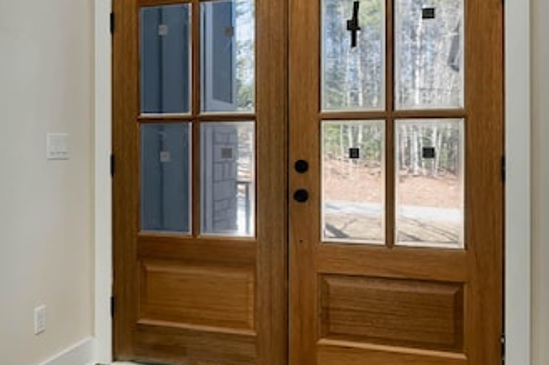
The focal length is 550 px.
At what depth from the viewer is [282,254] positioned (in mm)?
2577

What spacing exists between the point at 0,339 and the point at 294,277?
50.6 inches

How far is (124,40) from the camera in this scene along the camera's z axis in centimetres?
271

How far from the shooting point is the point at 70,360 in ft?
8.74

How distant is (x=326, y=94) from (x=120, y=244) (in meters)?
1.30

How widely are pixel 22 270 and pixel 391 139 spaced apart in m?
1.72

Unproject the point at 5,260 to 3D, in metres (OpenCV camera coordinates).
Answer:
(-1.13, 0.33, 2.25)

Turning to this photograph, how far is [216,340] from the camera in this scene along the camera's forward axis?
269 cm

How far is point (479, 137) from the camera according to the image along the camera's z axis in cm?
234

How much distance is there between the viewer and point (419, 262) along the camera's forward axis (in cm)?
244

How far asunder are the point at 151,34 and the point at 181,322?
1.46 meters

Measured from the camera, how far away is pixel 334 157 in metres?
2.50

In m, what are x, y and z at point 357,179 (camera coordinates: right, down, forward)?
(0.37, -0.02, 2.49)

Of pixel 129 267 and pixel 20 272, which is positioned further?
pixel 129 267

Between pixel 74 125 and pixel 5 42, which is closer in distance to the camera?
pixel 5 42

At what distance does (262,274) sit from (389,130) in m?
0.88

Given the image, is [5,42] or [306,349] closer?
[5,42]

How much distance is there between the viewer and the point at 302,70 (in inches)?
97.5

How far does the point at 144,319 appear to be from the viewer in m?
2.80

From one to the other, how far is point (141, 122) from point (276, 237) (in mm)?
898

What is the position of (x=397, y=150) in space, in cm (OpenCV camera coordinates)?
(53, -14, 244)
